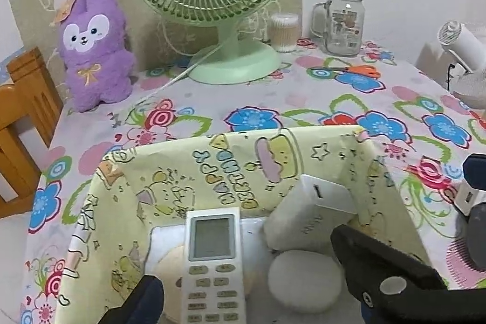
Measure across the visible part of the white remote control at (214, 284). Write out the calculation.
Actual size ≈ 4.2 cm
Endpoints: (181, 287), (243, 283)
Size in the image = √((243 − 181)² + (287 − 283)²) = 62 px
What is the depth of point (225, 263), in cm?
19.5
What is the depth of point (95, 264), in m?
0.149
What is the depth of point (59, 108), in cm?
45.2
